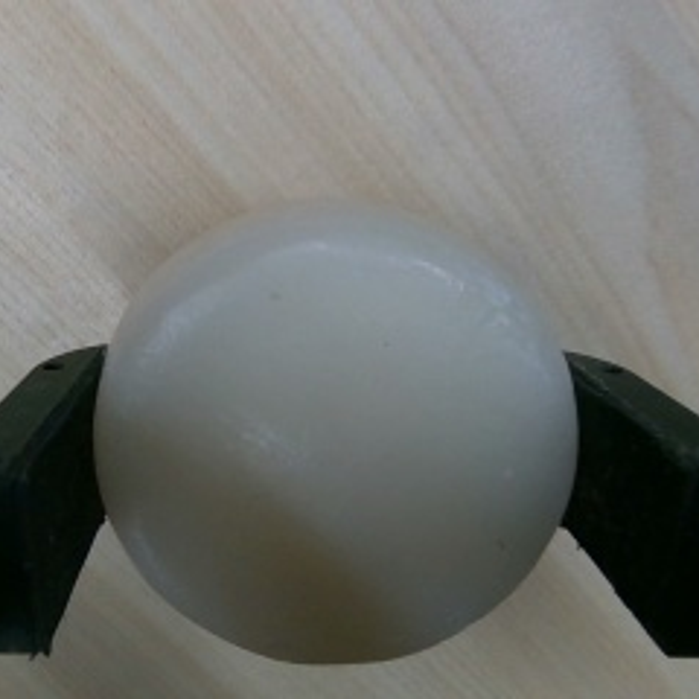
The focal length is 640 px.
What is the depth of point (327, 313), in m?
0.07
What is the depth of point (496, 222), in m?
0.12
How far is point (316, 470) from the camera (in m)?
0.08
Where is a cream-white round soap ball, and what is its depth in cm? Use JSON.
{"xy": [336, 403], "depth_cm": 7.6}
